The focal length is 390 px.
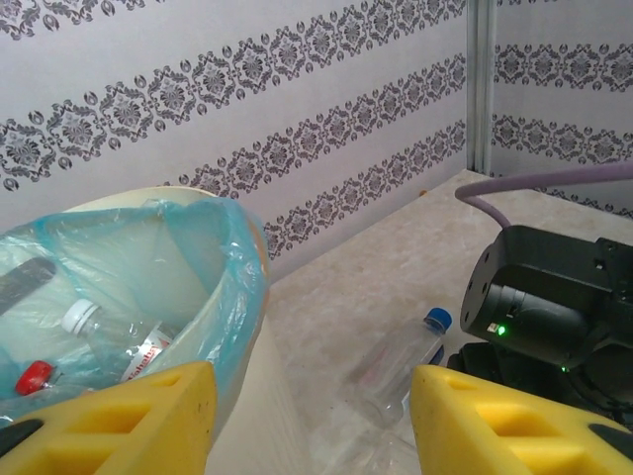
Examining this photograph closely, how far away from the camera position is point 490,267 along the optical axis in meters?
0.218

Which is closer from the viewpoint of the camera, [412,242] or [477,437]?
[477,437]

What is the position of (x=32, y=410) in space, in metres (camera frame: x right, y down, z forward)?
(-0.232, 0.141, 0.321)

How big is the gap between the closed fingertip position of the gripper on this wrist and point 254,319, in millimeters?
140

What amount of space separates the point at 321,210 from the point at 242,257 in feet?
1.551

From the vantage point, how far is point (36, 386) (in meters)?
0.332

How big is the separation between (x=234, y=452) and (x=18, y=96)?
422 mm

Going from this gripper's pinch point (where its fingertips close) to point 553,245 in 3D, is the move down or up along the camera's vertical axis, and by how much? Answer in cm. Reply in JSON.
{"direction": "up", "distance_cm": 3.2}

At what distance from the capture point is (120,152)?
1.589 ft

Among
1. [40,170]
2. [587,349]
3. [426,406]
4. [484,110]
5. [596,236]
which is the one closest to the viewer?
[426,406]

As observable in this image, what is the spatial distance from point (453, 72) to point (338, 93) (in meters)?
0.275

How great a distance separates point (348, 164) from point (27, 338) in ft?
1.726

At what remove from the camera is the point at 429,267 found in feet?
2.047

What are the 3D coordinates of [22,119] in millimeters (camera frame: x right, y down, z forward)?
(-313, -132, 418)

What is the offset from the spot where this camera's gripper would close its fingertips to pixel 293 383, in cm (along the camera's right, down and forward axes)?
(-2.2, 15.1, 41.2)

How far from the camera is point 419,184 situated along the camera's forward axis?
81.9 centimetres

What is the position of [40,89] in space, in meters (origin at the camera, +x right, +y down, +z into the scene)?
(-0.292, -0.164, 0.416)

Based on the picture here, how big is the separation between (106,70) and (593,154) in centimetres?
77.1

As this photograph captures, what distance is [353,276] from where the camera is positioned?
64.8 centimetres

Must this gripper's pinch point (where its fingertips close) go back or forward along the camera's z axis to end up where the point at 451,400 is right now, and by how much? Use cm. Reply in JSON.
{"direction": "back", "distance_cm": 2.2}

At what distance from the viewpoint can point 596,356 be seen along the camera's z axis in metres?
0.214

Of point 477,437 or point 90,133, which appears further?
point 90,133

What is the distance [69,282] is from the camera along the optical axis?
0.363m

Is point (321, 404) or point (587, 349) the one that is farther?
point (321, 404)

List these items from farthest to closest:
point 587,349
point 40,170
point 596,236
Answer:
point 596,236, point 40,170, point 587,349

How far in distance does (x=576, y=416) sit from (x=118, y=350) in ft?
1.271

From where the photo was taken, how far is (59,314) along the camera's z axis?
1.179 ft
